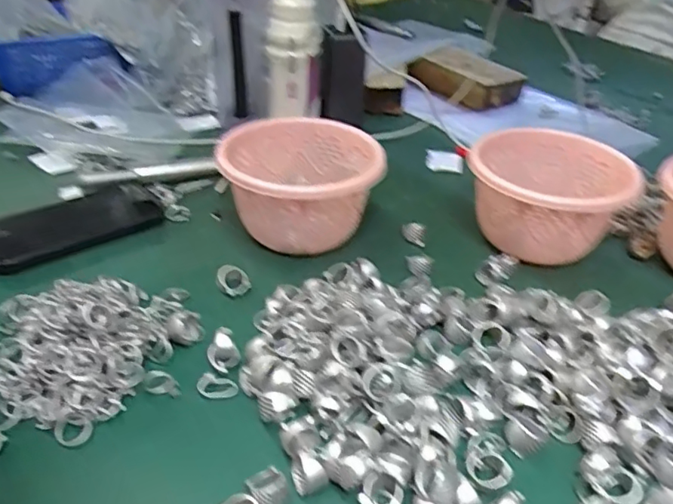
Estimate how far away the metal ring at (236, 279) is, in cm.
48.0
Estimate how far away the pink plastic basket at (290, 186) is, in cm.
54.3
